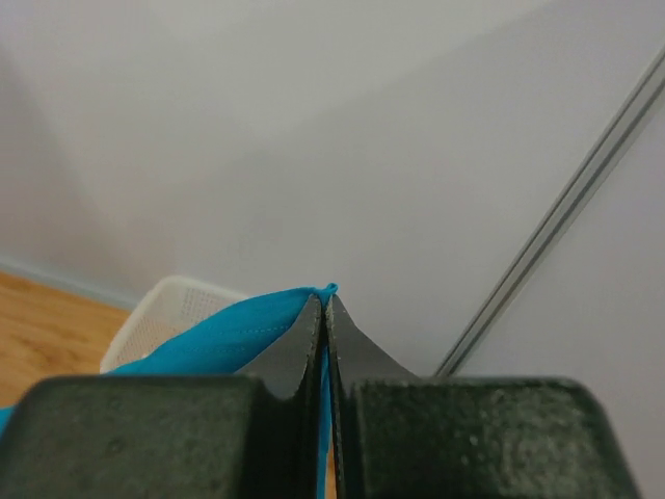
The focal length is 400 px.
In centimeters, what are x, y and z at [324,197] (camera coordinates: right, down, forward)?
(-0.5, -8.6, 68.5)

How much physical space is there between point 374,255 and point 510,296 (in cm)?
25.6

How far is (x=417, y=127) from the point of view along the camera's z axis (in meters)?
0.61

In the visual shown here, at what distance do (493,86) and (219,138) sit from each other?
0.42 metres

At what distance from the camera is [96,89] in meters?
0.63

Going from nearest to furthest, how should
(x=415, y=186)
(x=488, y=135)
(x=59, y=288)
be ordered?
(x=488, y=135), (x=415, y=186), (x=59, y=288)

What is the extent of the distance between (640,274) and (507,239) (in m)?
0.23

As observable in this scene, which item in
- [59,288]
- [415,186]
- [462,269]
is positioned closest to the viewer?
[415,186]

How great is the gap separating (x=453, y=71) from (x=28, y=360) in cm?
83.5

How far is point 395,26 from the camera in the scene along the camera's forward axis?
0.54 metres

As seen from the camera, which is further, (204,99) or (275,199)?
(275,199)

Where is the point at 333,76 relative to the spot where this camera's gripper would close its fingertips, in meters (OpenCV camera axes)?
(0.008, -0.269, 0.434)

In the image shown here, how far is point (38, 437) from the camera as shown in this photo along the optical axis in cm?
3.0

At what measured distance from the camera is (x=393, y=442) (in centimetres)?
3.0

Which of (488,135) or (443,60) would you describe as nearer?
(443,60)

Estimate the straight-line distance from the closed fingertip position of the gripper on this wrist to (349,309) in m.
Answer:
0.67

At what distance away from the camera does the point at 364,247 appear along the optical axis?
732 millimetres

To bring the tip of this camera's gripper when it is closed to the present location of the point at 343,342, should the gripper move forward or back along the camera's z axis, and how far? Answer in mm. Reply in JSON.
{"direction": "back", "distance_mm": 54}

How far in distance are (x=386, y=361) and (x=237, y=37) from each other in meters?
0.60

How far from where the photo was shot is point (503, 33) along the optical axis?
0.53 m

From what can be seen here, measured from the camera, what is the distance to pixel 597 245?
0.56 metres

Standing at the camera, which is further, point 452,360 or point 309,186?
point 452,360

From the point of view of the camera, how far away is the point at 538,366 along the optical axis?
1.955 ft

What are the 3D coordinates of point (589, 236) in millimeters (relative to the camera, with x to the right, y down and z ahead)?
(383, -16, 583)

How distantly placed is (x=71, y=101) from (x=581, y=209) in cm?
82.9

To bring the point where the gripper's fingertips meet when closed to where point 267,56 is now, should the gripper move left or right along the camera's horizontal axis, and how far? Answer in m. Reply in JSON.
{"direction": "left", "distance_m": 0.086}

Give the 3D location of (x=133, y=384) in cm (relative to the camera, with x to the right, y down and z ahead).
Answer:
(-1.6, 1.1, 3.3)
